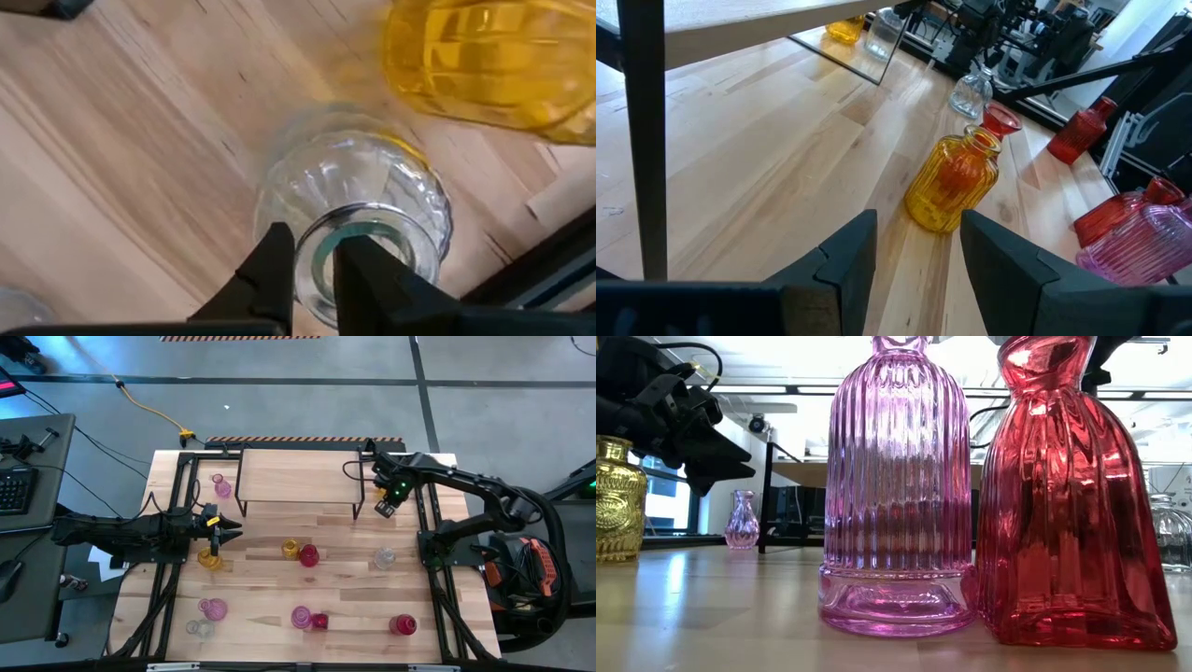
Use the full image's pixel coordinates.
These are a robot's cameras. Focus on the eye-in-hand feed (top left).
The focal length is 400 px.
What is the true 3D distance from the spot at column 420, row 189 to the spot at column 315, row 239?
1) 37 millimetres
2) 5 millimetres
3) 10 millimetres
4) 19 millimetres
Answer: 1
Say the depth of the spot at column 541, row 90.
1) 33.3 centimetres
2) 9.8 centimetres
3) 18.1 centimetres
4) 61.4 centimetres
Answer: 2
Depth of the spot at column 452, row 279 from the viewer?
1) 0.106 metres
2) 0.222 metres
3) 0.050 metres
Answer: 2
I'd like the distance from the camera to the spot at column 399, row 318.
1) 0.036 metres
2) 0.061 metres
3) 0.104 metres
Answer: 2
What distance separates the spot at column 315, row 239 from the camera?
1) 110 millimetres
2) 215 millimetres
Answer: 1
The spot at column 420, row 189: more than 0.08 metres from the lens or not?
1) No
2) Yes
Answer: 2
